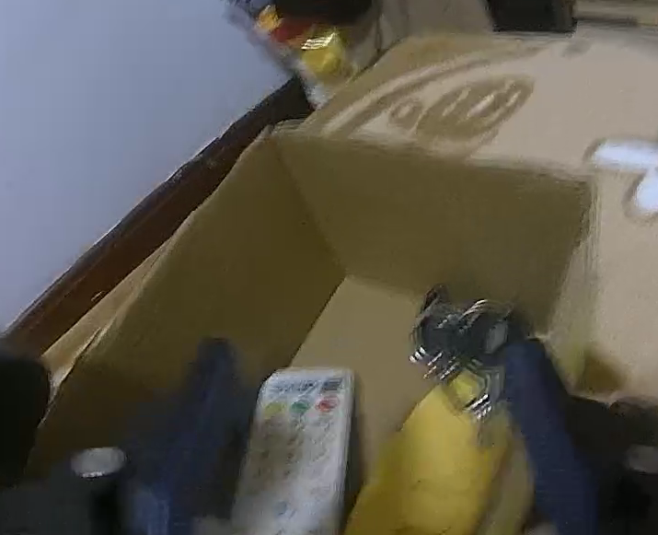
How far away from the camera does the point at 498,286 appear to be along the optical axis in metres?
0.242

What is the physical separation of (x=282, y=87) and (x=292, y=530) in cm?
123.8

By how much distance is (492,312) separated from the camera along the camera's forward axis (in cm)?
25.4

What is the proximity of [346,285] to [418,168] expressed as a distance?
11.6cm

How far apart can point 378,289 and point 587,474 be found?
23.4 centimetres

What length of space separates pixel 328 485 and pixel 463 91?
343 millimetres

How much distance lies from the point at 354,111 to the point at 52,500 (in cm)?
45.3

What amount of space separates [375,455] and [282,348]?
0.240 feet

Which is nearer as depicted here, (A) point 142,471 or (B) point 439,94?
(A) point 142,471

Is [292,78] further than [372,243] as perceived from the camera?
Yes

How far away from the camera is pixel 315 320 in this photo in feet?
0.991

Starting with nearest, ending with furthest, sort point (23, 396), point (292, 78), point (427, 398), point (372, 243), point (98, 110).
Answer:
point (23, 396), point (427, 398), point (372, 243), point (98, 110), point (292, 78)

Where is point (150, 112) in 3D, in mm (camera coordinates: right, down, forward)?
(-380, -316, 1123)

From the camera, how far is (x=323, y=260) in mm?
294

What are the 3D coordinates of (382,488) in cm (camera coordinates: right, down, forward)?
(1.9, 8.7, 21.0)

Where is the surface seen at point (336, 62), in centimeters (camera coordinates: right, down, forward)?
(1.2, -41.7, 110.7)

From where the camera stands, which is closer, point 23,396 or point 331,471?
point 23,396

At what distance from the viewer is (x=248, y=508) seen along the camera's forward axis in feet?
0.693

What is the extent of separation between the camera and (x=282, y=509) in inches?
8.17

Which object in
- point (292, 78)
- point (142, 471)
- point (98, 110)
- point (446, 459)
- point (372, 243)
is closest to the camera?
point (142, 471)

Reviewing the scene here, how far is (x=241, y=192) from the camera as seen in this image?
0.236 meters

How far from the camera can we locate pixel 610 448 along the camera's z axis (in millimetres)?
74

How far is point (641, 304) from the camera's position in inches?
9.61
